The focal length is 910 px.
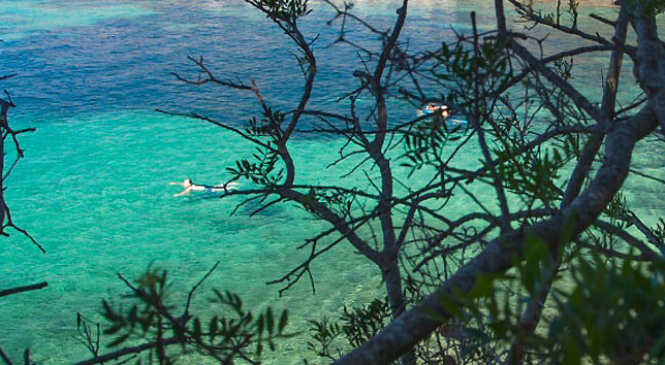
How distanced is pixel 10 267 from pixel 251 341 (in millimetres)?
10285

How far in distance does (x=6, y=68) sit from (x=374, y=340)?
18.5 metres

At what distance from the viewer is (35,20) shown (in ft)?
76.4

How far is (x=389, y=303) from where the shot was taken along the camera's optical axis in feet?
10.6

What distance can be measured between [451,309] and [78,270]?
33.2 ft

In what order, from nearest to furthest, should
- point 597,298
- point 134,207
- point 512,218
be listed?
point 597,298 < point 512,218 < point 134,207

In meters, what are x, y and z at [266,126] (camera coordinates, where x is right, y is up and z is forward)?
(-0.24, 0.21, 3.42)

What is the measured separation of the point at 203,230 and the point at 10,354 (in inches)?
128

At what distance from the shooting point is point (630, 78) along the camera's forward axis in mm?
15814

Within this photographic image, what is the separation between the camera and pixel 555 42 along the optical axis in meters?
19.0

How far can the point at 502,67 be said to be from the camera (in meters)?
2.17

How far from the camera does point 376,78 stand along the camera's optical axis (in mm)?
2817

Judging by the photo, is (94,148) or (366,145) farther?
(94,148)

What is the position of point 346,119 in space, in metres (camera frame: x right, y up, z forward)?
(0.05, 0.22, 3.20)

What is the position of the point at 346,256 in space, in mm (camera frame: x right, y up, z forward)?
(162, -819, 10184)

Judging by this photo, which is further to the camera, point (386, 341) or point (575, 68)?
point (575, 68)

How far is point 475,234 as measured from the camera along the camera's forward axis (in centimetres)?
228

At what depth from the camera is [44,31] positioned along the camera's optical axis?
22.0 metres

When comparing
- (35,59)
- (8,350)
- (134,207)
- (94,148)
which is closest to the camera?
(8,350)

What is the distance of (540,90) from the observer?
8.55 ft

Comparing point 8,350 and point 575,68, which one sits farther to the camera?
point 575,68

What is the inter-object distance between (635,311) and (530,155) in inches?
53.7

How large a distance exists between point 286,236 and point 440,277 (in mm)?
7887
